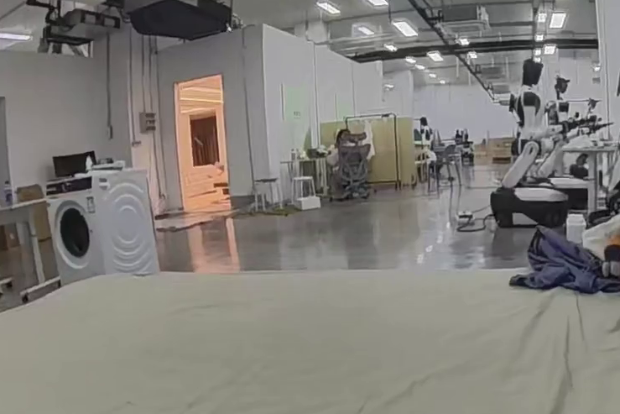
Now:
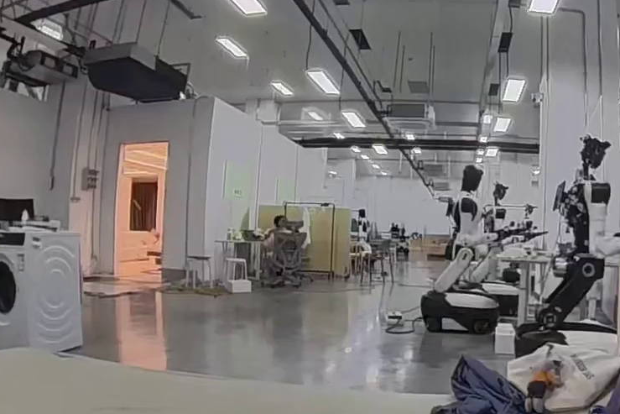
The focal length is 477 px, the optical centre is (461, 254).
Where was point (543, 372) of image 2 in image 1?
[618, 236]
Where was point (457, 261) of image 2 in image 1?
[524, 156]
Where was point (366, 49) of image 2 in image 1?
out of view
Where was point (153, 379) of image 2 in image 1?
[234, 279]
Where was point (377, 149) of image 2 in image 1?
[433, 56]
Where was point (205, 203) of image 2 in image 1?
[266, 128]
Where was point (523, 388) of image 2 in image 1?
[600, 253]
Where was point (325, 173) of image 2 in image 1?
[382, 86]
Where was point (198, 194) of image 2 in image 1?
[257, 120]
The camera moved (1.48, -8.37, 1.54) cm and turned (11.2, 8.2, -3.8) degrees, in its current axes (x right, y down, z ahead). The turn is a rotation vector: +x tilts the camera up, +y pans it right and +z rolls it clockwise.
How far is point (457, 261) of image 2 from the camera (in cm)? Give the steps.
Match in image 1: (524, 156)
Lens distortion: small
Without the rotation = (524, 156) rotated by (-11.2, -8.2, 3.8) degrees = (458, 253)
Disparity in y = 253 - 261 = -8 px, too small to triangulate
Depth by eye ≈ 450.3 cm
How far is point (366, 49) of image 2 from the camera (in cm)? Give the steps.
Match in image 1: out of view, so can't triangulate
Depth by eye ≈ 789.3 cm
